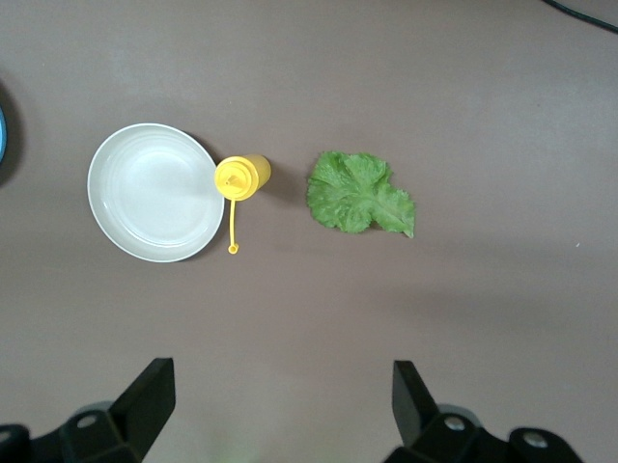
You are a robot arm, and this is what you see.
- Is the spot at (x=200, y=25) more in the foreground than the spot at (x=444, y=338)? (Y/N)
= Y
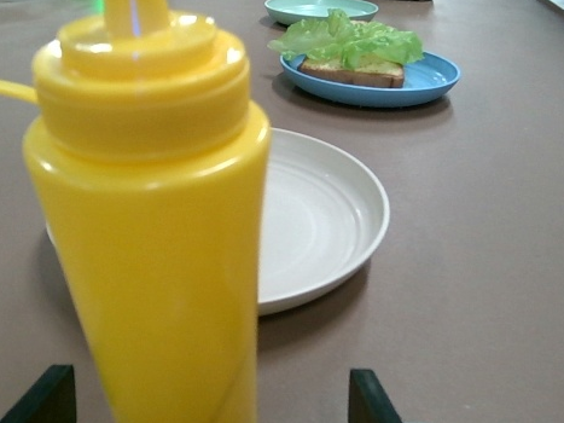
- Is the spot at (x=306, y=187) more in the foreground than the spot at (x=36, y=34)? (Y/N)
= Y
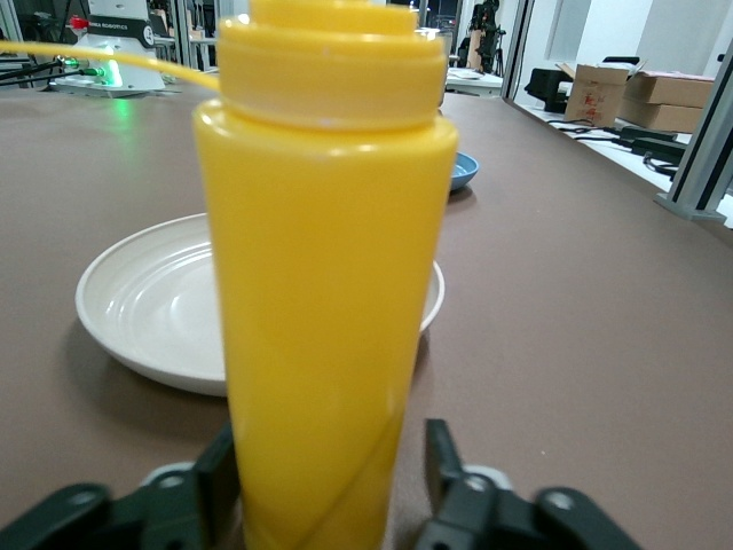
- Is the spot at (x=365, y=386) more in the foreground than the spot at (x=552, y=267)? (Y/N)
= Y
